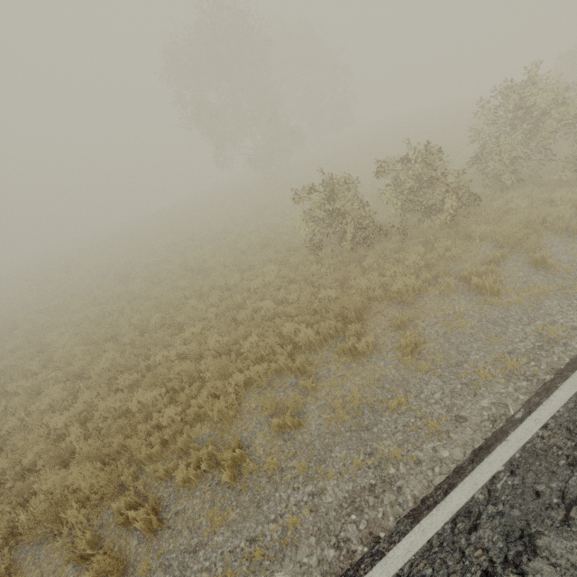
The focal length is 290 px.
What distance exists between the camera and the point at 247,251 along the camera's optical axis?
14312mm

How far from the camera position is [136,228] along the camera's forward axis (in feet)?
101

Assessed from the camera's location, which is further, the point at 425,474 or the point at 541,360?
the point at 541,360

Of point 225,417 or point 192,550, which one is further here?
point 225,417

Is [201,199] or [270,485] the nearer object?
[270,485]

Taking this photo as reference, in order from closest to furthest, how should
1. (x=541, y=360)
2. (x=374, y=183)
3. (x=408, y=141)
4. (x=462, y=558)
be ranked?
(x=462, y=558), (x=541, y=360), (x=408, y=141), (x=374, y=183)

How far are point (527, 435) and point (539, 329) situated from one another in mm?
2330

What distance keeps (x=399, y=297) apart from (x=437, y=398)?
2783 millimetres

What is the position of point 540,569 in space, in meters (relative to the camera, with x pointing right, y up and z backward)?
(2.41, -2.68, -2.75)

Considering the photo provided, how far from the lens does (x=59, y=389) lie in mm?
8055

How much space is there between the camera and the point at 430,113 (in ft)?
110

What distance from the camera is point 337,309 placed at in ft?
22.8

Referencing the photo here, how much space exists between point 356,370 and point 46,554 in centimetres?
601

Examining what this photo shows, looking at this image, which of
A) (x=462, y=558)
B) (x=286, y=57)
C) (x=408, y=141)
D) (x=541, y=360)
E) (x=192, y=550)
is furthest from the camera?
(x=286, y=57)

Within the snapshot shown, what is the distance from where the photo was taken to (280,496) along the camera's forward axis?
4.25 meters

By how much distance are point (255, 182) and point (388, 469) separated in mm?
31208

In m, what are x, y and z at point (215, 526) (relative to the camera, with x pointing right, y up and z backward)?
(-1.04, -3.37, -4.08)

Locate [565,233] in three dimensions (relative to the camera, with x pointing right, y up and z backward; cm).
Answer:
(697, 137, -725)

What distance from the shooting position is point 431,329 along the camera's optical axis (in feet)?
19.8

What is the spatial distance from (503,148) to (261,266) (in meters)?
9.05
